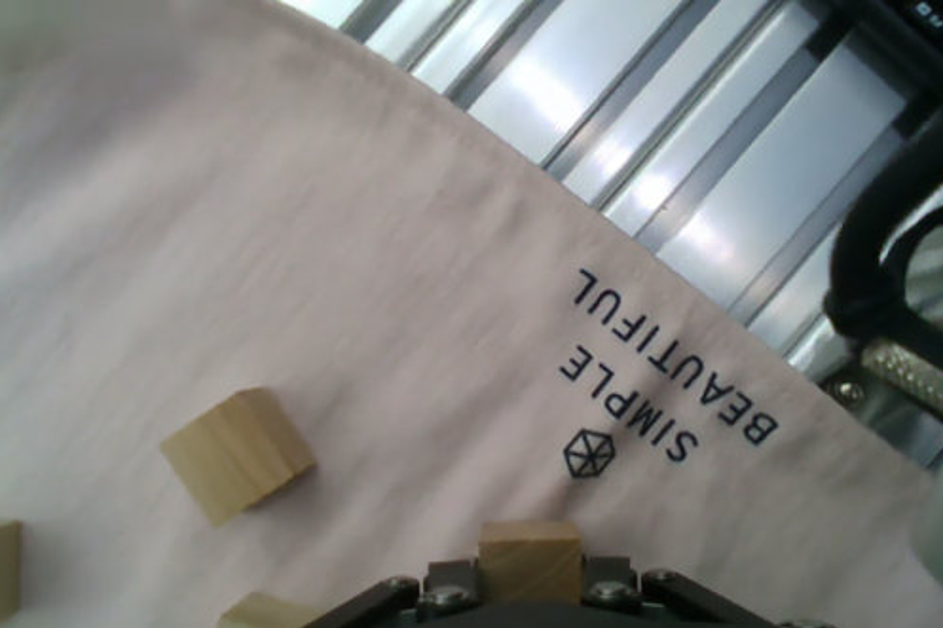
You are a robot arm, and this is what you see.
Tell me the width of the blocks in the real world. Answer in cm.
Around 3.6cm
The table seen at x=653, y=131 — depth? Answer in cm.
Around 28.9cm
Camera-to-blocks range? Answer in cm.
Around 25.3cm
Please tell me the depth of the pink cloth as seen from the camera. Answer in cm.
Around 28.2cm
